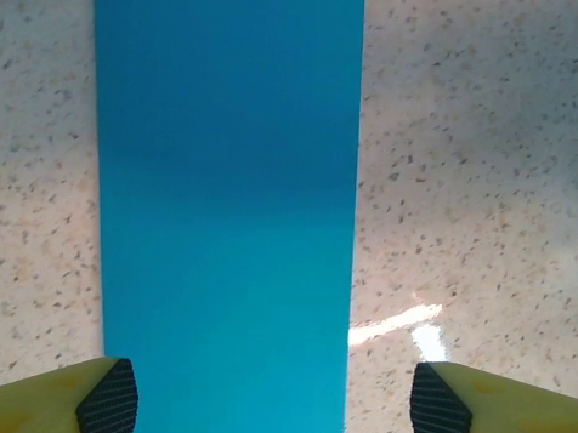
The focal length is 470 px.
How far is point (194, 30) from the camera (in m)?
0.174
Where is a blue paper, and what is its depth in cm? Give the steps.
Position in the image: (231, 17)
Endpoints: (101, 198), (354, 208)
Span in the image = √((354 - 101)² + (208 - 198)²) = 253 px
Physical span ≈ 10.0 cm
Distance from the camera = focal length × physical span / span in the image = 470 × 10.0 / 253 = 18.6 cm
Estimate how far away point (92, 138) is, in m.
0.179
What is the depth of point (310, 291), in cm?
19.4
